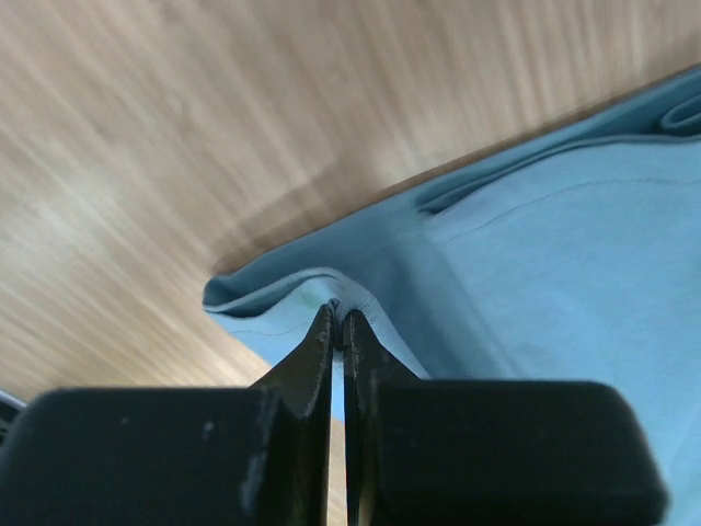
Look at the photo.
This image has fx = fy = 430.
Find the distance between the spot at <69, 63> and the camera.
About 0.147 m.
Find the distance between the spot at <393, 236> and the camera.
About 0.186 m.
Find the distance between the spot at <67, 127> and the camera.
About 0.163 m.
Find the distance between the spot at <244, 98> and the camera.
About 0.151 m.
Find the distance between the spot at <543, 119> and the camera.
About 0.149 m.
